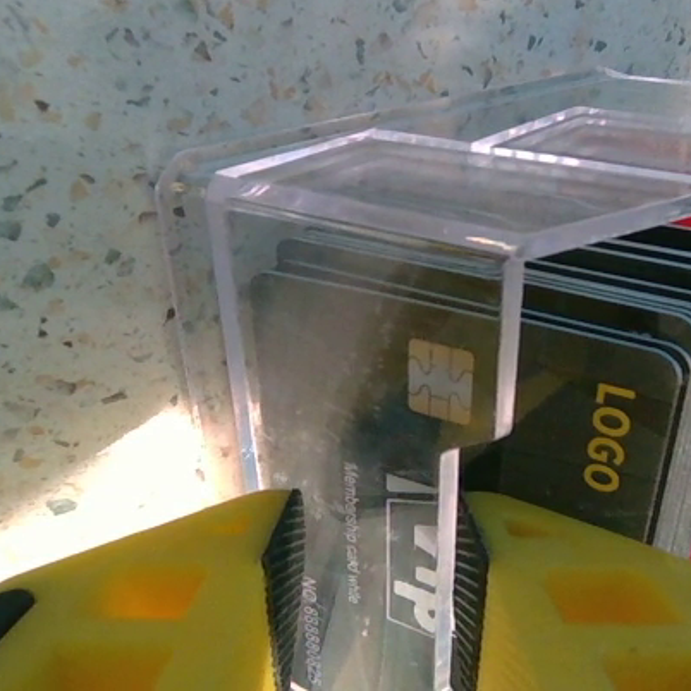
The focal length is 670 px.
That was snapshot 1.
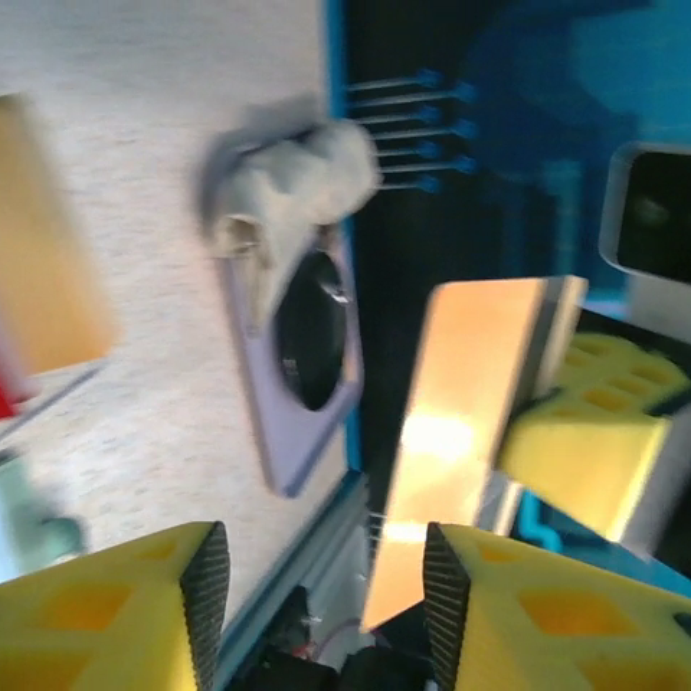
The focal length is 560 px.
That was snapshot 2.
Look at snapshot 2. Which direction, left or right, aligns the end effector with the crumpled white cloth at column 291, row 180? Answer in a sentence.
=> It's left for the crumpled white cloth at column 291, row 180.
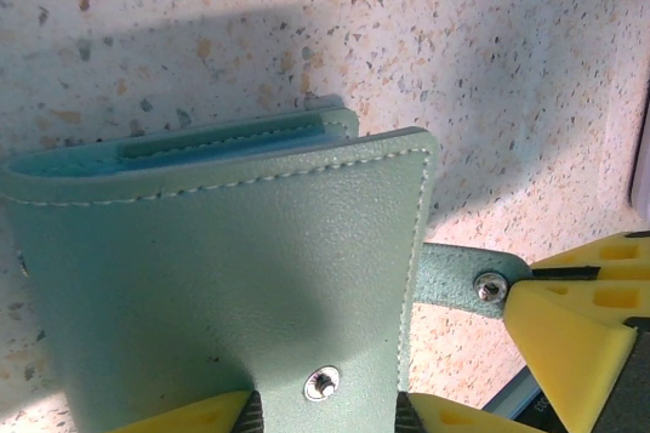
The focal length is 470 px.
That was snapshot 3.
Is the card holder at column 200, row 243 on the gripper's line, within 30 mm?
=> No.
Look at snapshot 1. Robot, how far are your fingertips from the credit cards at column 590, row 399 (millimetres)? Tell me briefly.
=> Approximately 37 mm.
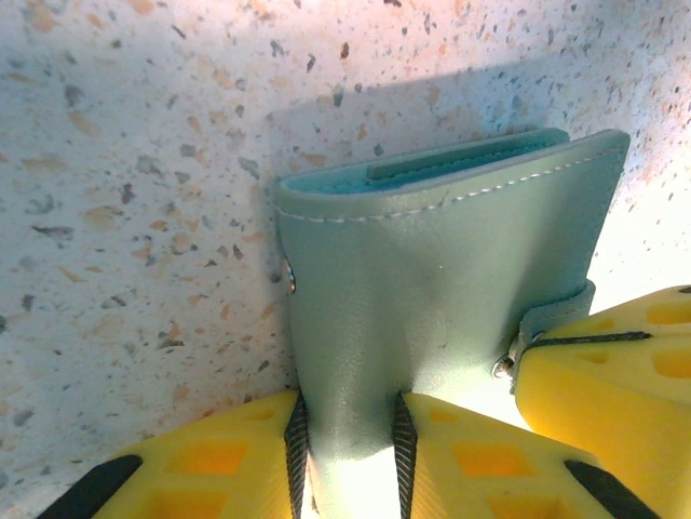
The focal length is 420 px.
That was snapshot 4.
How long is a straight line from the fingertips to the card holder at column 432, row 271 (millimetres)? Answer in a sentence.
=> I'd put it at 39 mm.
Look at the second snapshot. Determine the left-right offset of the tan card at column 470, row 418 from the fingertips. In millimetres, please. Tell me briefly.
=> For the tan card at column 470, row 418: 33 mm right.
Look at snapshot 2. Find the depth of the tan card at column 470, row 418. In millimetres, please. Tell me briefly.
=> Estimated at 128 mm.
